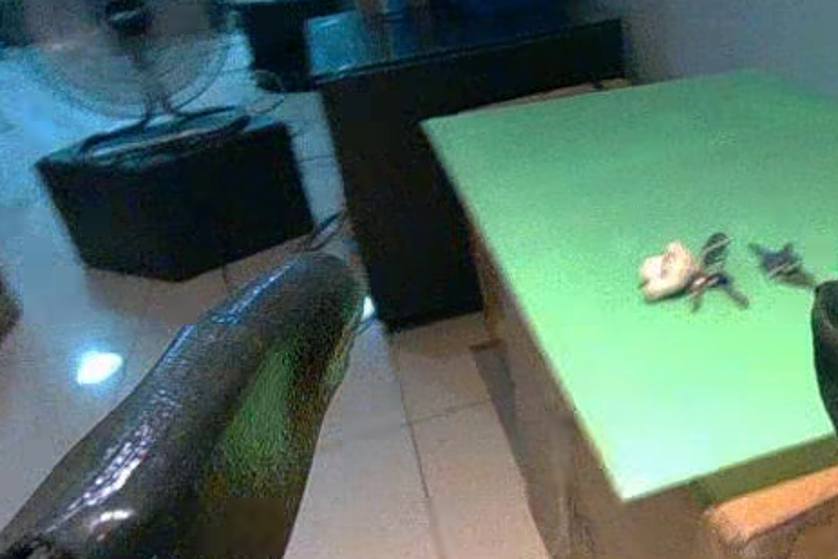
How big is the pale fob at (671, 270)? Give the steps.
Actual size: about 4.4 cm
Edge pixels: (642, 290), (693, 256)
Size in the image = sqrt((693 - 642)^2 + (290 - 256)^2) = 61 px
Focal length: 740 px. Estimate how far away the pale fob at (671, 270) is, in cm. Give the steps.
Distance from the camera = focal length * actual size / size in the image = 740 * 4.4 / 61 = 53.4 cm
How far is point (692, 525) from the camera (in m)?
0.449
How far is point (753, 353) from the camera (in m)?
0.470
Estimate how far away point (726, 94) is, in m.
0.875
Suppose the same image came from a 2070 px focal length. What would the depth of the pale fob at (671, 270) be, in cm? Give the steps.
Distance from the camera = focal length * actual size / size in the image = 2070 * 4.4 / 61 = 149.3 cm
